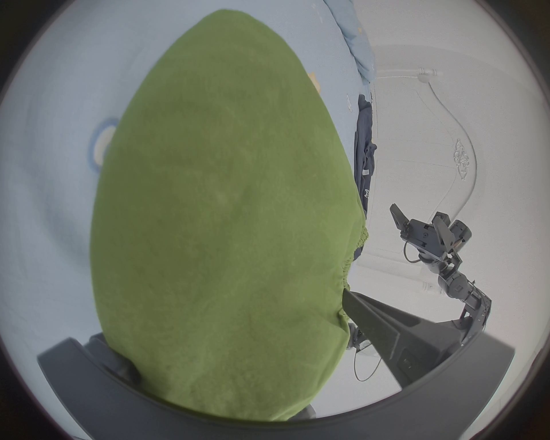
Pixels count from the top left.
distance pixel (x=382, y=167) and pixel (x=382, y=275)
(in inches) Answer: Around 23.7 inches, point to point.
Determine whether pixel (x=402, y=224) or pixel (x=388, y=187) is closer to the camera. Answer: Pixel (x=402, y=224) sits closer.
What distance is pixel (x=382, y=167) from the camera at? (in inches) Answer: Looks like 27.4 inches.
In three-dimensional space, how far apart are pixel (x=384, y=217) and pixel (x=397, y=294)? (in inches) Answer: approx 17.1 inches
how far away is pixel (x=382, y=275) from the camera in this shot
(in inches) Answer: I'd estimate 26.5 inches.
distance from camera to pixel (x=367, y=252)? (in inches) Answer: It's roughly 28.9 inches from the lens.
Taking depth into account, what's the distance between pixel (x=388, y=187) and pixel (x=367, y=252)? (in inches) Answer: Close to 14.9 inches.
